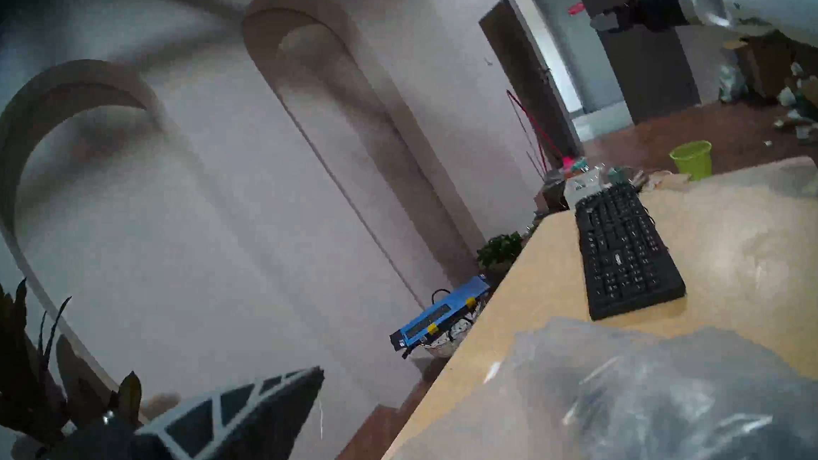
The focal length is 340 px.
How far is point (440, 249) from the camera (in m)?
2.460
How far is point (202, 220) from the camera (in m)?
1.440
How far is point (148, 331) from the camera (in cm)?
124.1
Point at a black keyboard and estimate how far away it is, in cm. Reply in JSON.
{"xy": [629, 269], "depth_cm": 51.1}
